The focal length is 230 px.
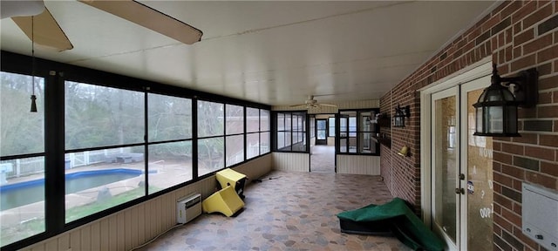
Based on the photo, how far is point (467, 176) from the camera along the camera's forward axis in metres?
2.14

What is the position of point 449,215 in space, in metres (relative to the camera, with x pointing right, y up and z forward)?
(1.95, -1.03, 2.61)

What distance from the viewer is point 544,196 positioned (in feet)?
3.40

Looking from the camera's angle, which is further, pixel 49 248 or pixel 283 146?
pixel 283 146

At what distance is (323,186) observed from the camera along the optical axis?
5.87 metres

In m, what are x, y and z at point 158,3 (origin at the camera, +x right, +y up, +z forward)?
(-0.64, 0.65, 1.21)

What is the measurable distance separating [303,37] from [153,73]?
217 centimetres

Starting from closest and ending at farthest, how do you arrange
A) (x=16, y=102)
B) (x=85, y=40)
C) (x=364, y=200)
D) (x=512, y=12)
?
(x=512, y=12), (x=85, y=40), (x=16, y=102), (x=364, y=200)

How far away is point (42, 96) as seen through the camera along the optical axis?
88.5 inches

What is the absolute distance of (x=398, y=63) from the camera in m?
2.68

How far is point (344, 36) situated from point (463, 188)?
1.88m

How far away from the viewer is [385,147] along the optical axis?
579 centimetres

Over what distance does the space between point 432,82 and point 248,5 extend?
2.28 m

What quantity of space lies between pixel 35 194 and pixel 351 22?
325cm

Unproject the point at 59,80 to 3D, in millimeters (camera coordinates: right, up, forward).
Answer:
(-2283, 468, 2369)

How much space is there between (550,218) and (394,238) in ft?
8.31

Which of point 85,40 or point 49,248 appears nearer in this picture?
point 85,40

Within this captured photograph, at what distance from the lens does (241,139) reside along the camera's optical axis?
636 cm

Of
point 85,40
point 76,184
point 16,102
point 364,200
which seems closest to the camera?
point 85,40

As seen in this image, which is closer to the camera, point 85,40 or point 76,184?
point 85,40

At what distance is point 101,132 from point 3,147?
2.77 ft

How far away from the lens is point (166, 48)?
1.97 m

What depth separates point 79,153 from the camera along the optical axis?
257 centimetres
